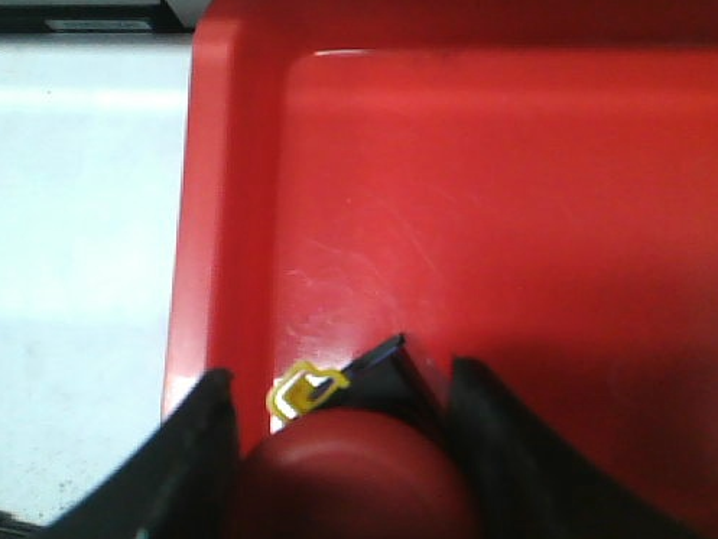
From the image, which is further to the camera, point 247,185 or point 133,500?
point 247,185

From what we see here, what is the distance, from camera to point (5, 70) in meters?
0.27

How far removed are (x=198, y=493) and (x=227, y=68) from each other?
0.17 metres

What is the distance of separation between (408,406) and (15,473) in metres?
0.17

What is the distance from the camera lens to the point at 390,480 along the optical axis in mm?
96

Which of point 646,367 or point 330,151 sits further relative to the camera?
point 330,151

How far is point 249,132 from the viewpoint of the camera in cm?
23.6

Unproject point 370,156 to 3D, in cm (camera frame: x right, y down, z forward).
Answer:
(0.4, -4.0, 24.9)

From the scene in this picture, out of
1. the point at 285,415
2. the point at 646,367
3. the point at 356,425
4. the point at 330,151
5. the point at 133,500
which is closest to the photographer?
the point at 133,500

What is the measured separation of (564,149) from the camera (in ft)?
0.79

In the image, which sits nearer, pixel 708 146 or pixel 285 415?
pixel 285 415

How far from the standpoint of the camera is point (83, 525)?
0.07 m

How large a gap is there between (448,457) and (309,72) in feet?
0.59

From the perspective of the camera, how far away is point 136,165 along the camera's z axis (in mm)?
259

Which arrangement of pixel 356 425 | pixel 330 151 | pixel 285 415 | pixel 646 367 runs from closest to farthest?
pixel 356 425 → pixel 285 415 → pixel 646 367 → pixel 330 151

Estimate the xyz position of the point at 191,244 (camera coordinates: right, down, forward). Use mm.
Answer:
(-52, -8, 218)

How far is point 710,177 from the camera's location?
236 mm

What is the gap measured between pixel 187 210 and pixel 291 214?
41 mm

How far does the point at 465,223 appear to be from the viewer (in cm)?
24.2

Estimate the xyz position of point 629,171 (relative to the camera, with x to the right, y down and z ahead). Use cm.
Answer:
(9.1, -3.3, 23.9)

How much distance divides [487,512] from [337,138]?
17.5cm

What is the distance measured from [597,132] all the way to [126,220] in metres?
0.17

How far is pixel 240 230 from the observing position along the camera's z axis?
230 millimetres
